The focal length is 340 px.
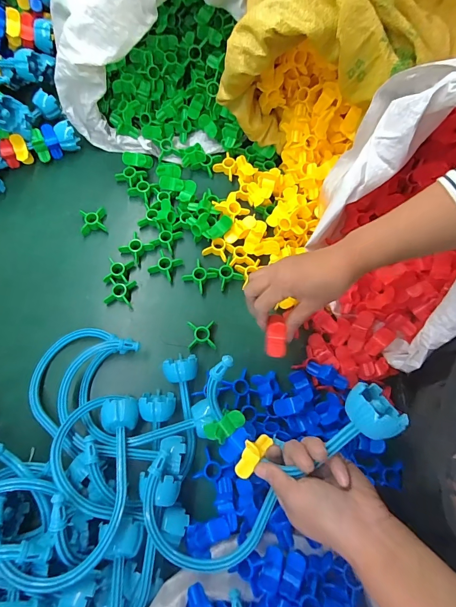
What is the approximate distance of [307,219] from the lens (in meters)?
0.536

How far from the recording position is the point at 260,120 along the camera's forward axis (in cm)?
53.4

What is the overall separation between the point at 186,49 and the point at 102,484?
643 millimetres

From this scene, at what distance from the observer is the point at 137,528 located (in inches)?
15.06

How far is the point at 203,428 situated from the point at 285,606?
191mm

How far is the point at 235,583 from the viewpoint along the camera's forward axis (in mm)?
395

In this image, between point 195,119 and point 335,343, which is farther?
point 195,119

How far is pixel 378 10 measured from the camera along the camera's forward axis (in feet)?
1.239

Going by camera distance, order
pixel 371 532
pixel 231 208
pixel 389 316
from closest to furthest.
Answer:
pixel 371 532 < pixel 389 316 < pixel 231 208

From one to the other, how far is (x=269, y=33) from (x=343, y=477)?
49.2cm

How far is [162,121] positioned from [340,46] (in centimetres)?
29.8

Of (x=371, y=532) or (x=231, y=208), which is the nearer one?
(x=371, y=532)

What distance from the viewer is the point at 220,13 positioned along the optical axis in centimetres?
49.4

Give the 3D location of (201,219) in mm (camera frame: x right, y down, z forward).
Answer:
(-42, -133, 515)

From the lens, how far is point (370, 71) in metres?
0.406

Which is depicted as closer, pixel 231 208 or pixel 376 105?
pixel 376 105

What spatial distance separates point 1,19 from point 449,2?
25.14 inches

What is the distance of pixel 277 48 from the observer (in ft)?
1.345

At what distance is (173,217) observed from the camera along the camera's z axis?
1.748 ft

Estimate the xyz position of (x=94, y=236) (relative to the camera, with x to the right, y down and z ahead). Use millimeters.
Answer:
(-220, -112, 533)

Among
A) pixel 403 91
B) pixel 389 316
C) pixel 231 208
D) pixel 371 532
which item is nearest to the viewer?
pixel 371 532

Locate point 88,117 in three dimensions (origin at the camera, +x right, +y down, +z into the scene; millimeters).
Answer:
(-229, -306, 520)

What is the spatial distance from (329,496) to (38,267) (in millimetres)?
486
